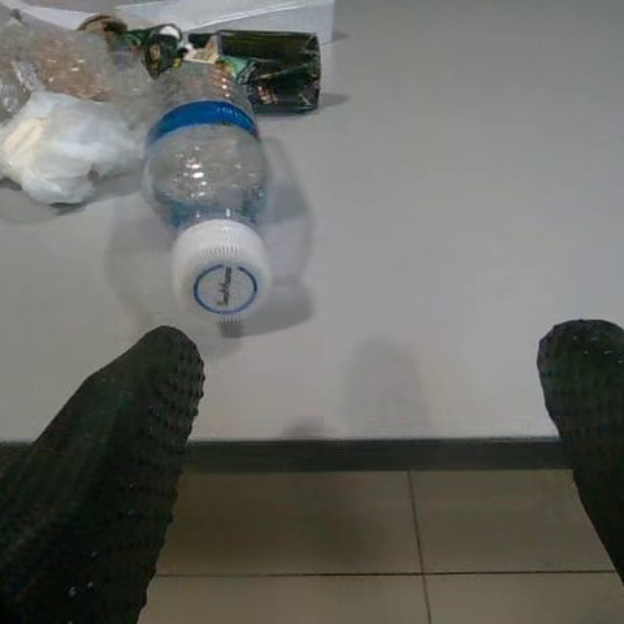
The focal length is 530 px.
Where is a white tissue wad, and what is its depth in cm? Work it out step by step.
Position in the image: (52, 144)
Opposite edges: (11, 180), (118, 107)
Apparent size = √((118 − 11)² + (180 − 107)²) = 130 px
True size ≈ 6.2 cm
Distance = focal length × true size ÷ apparent size = 530 × 6.2 ÷ 130 = 25.3 cm
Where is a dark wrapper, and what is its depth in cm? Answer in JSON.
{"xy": [265, 59], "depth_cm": 31.4}
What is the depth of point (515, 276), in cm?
21.2
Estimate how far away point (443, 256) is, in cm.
22.1
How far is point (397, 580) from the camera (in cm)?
79.0
